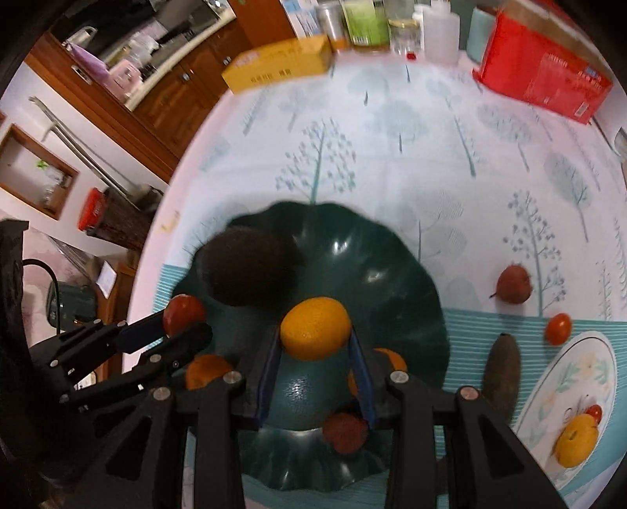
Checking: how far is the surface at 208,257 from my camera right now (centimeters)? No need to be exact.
16 centimeters.
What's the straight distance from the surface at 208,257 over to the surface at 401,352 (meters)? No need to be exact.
0.15 meters.
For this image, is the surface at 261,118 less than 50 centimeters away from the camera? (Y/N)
Y.
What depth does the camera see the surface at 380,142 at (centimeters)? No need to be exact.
22 centimeters.
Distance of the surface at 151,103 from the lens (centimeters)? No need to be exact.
71 centimeters.
